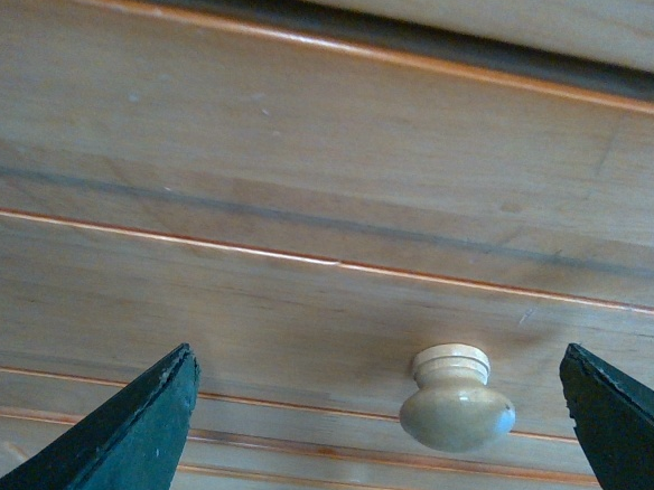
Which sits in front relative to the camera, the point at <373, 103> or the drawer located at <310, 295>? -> That would be the point at <373, 103>.
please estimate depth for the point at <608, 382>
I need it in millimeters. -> Estimated at 82 millimeters.
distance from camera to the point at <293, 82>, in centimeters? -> About 6.1 centimeters.
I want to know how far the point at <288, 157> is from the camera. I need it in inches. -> Depth: 2.7 inches.
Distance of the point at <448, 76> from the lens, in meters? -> About 0.059 meters from the camera.
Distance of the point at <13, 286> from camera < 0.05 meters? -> No.
